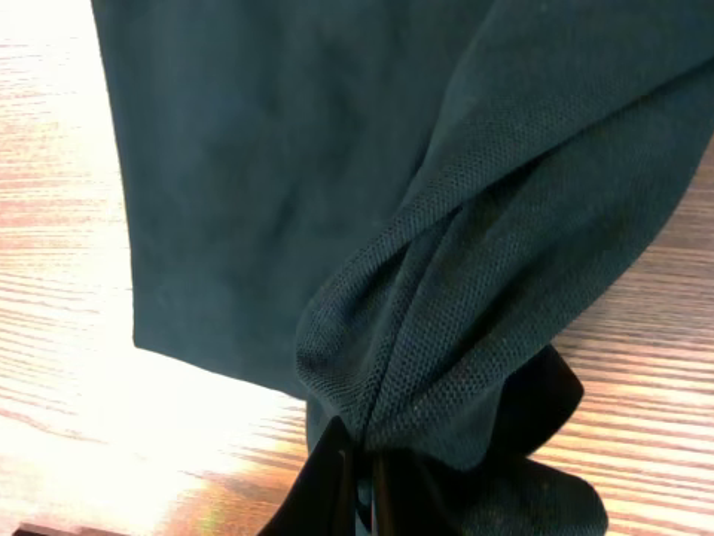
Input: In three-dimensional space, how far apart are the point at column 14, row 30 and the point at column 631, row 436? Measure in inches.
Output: About 13.7 inches.
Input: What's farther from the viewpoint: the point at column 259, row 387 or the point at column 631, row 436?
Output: The point at column 259, row 387.
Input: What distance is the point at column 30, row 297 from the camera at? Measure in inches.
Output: About 11.4 inches.
